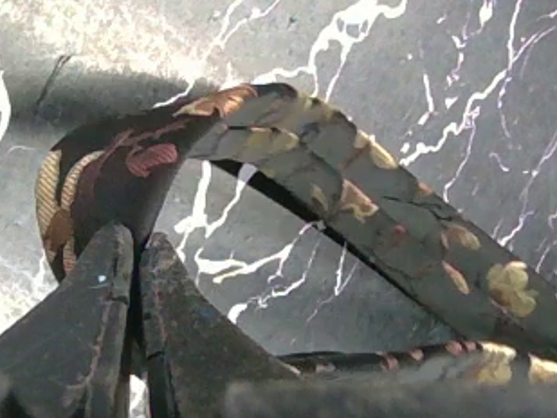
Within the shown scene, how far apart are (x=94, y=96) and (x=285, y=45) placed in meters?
0.081

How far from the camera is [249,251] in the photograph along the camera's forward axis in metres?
0.321

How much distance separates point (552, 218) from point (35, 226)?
247mm

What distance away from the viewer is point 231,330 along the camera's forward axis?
95 millimetres

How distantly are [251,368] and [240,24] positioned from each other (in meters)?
0.233

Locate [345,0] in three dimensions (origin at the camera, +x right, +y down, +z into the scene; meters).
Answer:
(0.026, -0.085, 0.320)

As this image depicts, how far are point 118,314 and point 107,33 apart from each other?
192 millimetres

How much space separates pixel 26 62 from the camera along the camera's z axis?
0.263 meters

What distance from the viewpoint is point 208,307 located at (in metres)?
0.103

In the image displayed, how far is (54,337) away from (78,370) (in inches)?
0.42

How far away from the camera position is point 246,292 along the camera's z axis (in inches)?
12.76

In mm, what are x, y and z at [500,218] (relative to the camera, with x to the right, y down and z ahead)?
(99, 4, 380)

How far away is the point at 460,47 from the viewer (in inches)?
13.85

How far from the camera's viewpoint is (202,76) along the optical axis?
296 millimetres

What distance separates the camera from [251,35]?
30.3cm

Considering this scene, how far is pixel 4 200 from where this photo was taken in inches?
10.58

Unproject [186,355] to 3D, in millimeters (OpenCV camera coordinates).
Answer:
(-10, 16, 86)
